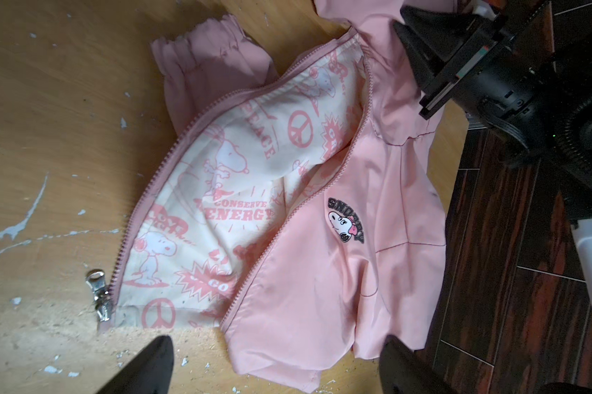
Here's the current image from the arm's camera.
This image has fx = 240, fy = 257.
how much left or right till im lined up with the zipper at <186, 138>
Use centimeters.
Maybe 6 cm to the left.

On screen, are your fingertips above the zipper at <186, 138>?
No.

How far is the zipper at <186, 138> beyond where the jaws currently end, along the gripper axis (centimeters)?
Approx. 11 cm.

